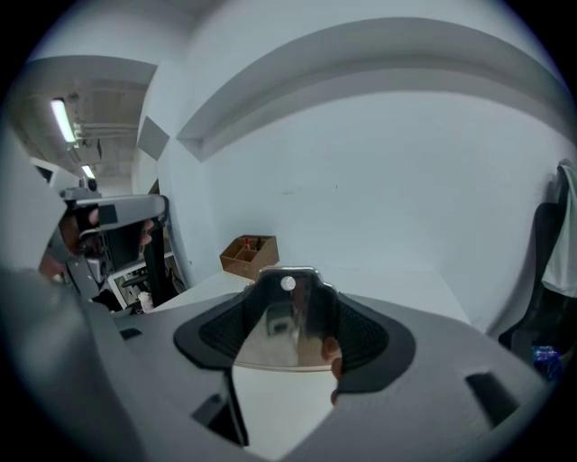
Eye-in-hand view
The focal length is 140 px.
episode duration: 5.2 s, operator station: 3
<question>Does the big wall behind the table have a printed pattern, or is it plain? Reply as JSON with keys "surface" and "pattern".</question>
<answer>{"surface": "wall", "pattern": "plain"}</answer>
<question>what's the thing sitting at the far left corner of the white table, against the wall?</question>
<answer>It's an open brown box with compartments and a few small items in it.</answer>
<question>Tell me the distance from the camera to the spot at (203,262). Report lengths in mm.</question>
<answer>The spot at (203,262) has a depth from the camera of 731 millimetres.</answer>
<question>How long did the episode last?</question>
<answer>The episode lasted 5.2 s.</answer>
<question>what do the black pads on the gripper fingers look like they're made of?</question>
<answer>Rubber or soft plastic, by the look</answer>
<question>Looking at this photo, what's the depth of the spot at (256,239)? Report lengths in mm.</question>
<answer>The distance between the camera and the spot at (256,239) comes out to 545 millimetres.</answer>
